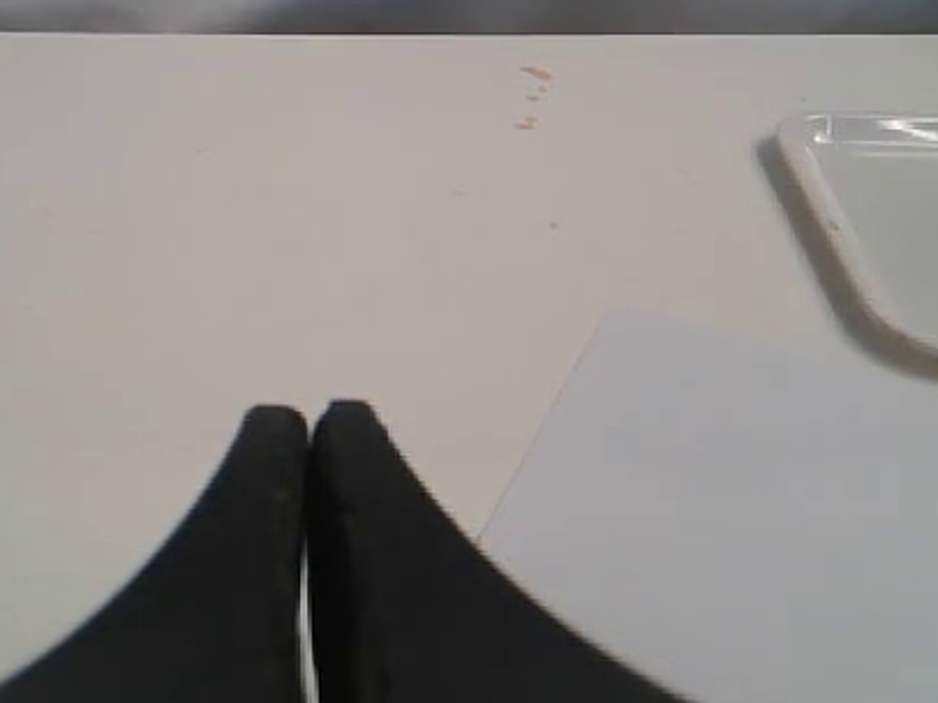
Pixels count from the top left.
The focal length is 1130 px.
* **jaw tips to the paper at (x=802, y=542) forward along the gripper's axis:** 19.2 cm
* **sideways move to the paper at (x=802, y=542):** right 15.0 cm
